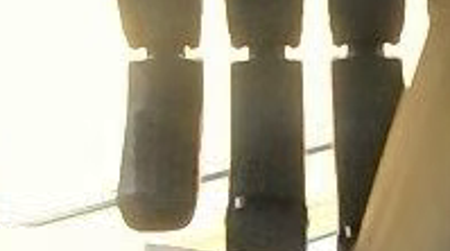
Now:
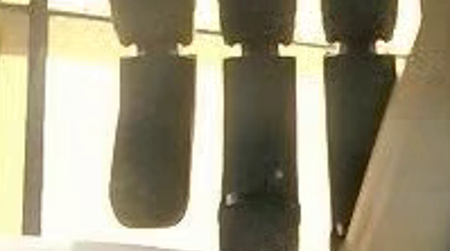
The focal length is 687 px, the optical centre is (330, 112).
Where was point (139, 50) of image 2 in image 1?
on the gripper
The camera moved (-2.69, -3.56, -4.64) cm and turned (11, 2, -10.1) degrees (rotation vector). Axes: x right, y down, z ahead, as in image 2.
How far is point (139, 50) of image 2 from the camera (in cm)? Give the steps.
In image 1: it moves with the camera, so can't triangulate
Depth ≈ 14.0 cm
